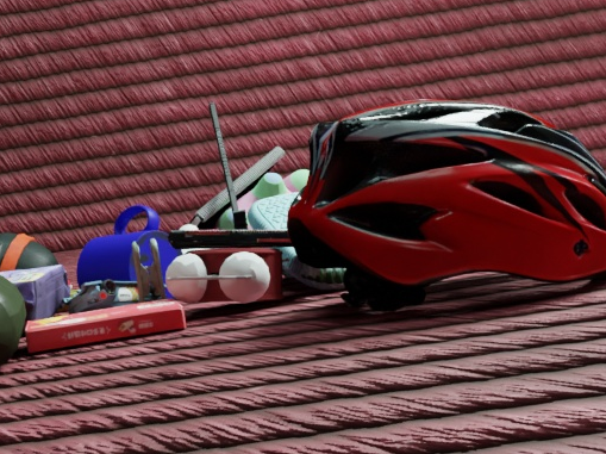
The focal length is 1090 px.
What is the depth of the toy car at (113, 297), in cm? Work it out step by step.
Opposite edges: (66, 311), (162, 295)
Actual span: about 9.2 cm
Span in the image = sqrt((162 - 66)^2 + (311 - 295)^2) = 97 px
Depth = focal length * actual span / span in the image = 1090 * 9.2 / 97 = 103.4 cm
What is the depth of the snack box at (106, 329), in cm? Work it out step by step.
Opposite edges: (25, 337), (184, 312)
Actual span: about 13.9 cm
Span in the image = sqrt((184 - 25)^2 + (337 - 312)^2) = 161 px
Depth = focal length * actual span / span in the image = 1090 * 13.9 / 161 = 94.1 cm
